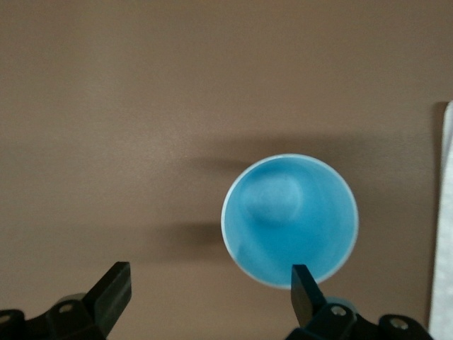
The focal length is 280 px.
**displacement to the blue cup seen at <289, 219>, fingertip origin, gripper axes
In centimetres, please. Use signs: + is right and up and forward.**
6.2, 1.7, 7.1

